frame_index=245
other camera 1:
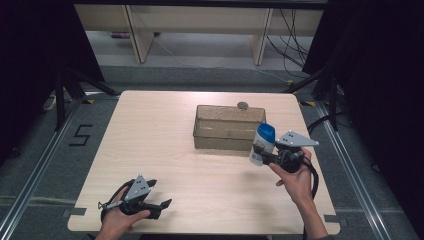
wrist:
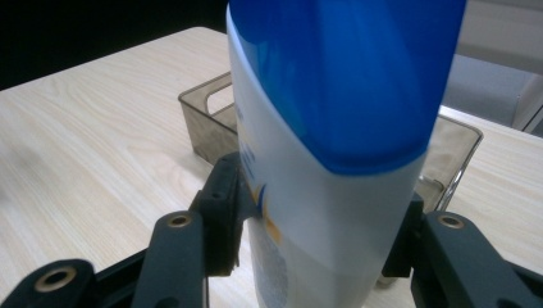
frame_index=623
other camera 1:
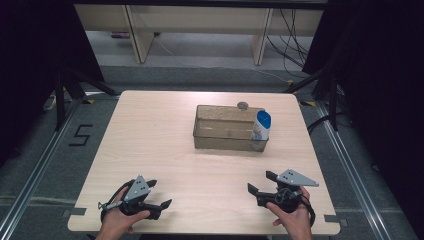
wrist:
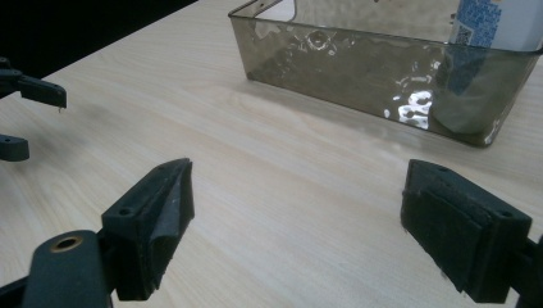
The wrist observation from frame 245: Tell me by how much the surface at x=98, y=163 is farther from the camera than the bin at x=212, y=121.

It's 0.065 m farther away.

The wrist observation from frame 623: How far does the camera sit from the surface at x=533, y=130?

It's 0.214 m away.

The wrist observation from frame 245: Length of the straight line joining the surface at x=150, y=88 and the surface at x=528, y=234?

Roughly 0.513 m in a straight line.

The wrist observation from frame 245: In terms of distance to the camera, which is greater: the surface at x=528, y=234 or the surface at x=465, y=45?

The surface at x=465, y=45 sits farther back.

